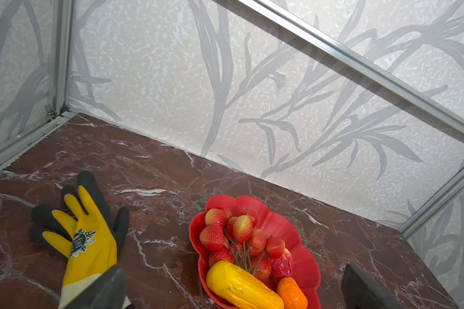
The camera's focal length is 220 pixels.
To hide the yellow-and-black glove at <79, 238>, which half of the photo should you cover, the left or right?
Left
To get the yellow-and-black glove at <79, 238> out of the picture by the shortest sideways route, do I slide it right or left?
Left
